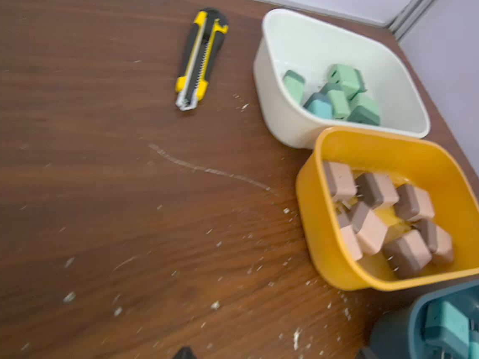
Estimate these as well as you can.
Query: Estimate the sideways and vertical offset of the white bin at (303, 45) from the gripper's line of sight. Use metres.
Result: 0.045 right, 0.081 up
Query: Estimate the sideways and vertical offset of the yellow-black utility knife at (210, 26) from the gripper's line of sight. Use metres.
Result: 0.077 left, 0.102 up
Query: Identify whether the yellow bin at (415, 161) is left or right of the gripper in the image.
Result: right
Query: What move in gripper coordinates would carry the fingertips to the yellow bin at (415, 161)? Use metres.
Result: 0.202 right, 0.055 down, 0.311 forward
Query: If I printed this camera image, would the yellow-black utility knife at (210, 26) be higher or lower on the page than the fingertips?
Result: higher
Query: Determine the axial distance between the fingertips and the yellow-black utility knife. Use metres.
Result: 0.347
